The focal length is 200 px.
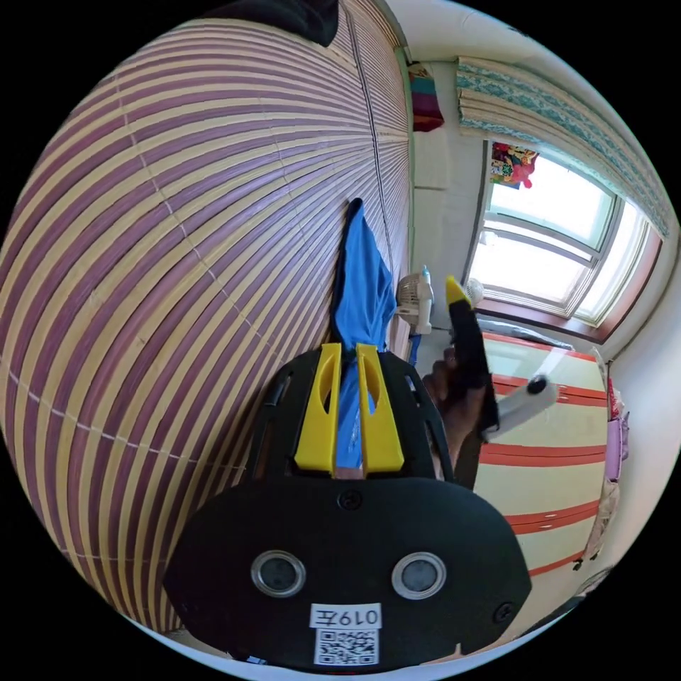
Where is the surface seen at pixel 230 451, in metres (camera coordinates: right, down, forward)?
(-0.103, 0.095, 0.149)

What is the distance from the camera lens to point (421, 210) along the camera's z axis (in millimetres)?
1781

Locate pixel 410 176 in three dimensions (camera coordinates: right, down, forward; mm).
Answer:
(545, -1383, 1229)

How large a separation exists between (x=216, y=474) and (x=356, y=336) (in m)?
0.292

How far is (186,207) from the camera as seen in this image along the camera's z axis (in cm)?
8.0

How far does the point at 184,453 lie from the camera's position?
0.347ft

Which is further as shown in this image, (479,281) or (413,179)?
(479,281)

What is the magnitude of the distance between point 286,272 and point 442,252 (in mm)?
2542

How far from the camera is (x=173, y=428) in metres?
0.099

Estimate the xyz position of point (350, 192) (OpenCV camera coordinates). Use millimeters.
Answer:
(13, -282, 305)

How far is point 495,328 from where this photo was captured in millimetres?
2537

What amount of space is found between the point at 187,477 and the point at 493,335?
3416 mm

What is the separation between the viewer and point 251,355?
6.51 inches

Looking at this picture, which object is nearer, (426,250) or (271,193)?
(271,193)

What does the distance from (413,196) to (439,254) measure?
808 mm

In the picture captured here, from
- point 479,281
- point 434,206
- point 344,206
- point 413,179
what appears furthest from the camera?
point 479,281

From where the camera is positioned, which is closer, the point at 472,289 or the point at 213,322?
the point at 213,322

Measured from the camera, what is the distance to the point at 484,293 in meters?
2.745

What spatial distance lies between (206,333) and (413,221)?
93.04 inches

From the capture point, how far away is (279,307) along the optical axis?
193mm

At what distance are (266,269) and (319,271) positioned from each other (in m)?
0.102

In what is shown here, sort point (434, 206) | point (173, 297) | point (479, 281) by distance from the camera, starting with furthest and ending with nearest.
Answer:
1. point (479, 281)
2. point (434, 206)
3. point (173, 297)

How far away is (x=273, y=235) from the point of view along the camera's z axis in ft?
0.529
